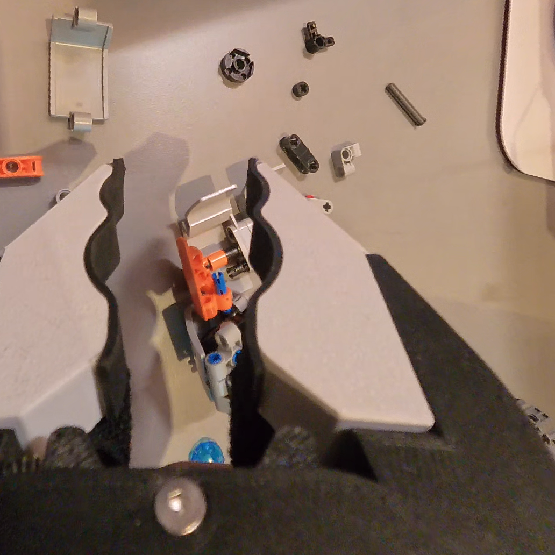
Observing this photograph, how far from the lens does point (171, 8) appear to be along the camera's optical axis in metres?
0.18

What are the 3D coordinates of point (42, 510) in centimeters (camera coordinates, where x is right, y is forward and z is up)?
(-2.7, 4.9, -2.6)

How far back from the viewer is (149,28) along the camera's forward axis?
0.17m

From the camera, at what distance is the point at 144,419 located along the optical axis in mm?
197

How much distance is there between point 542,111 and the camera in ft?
1.06

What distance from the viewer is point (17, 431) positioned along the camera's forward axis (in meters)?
0.06

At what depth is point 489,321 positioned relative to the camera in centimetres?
31.8

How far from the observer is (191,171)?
7.65 inches

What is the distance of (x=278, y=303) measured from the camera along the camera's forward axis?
8.5 cm

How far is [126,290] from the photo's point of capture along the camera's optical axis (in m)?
0.18
